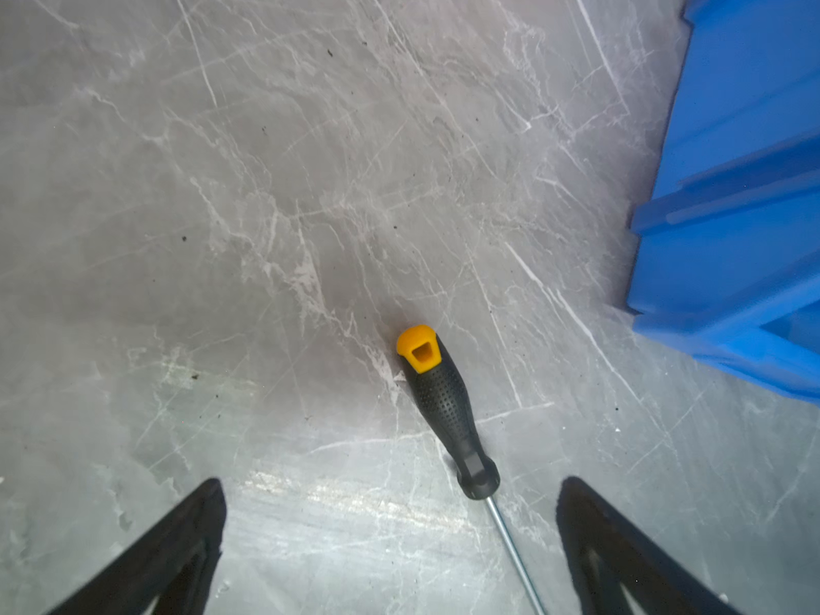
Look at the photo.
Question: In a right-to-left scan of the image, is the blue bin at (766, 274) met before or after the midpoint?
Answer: before

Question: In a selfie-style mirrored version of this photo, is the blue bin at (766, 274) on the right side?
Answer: no

